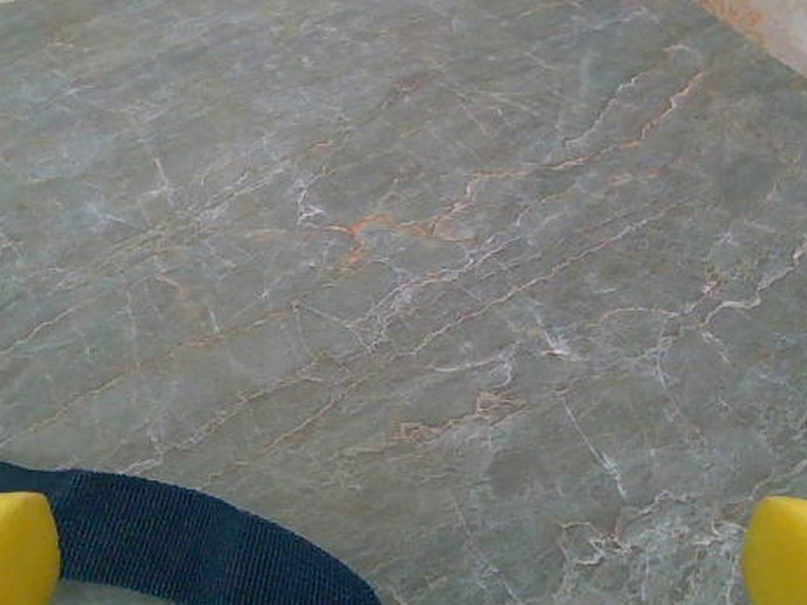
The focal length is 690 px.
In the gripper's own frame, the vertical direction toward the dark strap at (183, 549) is down.
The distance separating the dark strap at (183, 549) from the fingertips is 8.5 centimeters.
